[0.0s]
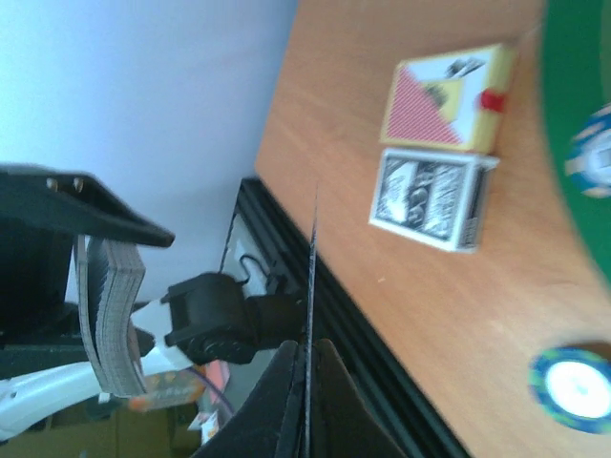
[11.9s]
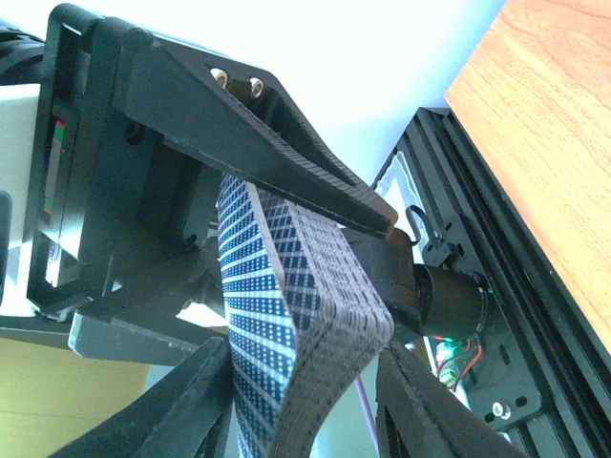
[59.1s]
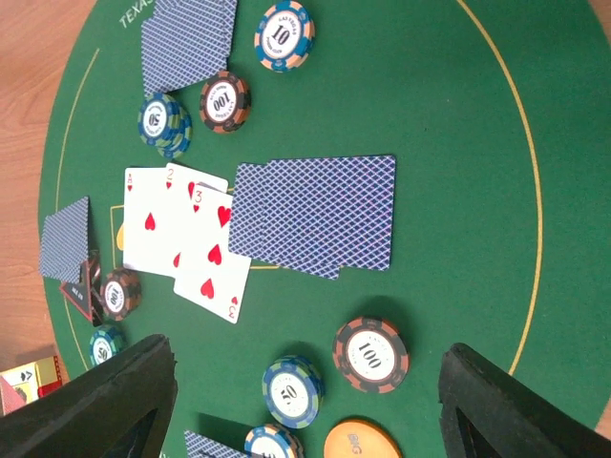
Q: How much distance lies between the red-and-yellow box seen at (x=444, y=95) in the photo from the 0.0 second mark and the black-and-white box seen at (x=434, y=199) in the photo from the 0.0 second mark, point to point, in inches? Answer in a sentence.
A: The distance is about 2.9 inches.
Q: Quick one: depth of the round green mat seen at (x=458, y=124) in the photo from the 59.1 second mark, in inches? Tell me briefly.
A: Approximately 7.2 inches.
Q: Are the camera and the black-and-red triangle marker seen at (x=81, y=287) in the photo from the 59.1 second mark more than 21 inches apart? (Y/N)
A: N
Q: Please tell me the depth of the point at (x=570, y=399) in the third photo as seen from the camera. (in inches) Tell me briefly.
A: Around 6.4 inches.
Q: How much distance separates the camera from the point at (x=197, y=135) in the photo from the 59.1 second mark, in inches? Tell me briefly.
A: Somewhere near 10.8 inches.
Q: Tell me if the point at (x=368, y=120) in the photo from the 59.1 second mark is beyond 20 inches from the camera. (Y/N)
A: N
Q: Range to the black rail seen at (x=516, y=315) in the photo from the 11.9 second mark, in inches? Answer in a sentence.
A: It's 11.8 inches away.
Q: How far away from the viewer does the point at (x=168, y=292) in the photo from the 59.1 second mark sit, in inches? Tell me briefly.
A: 11.6 inches.
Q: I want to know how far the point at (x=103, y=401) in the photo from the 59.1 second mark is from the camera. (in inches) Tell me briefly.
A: About 2.6 inches from the camera.
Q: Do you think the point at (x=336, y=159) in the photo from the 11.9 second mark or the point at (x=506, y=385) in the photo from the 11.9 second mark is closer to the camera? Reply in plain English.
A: The point at (x=336, y=159) in the photo from the 11.9 second mark, it seems.
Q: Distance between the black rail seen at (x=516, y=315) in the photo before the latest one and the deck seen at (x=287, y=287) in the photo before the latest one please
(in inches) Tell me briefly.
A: About 11.6 inches.
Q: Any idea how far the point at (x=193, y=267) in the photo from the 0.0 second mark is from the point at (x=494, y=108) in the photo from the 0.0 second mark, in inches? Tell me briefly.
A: 24.0 inches or so.
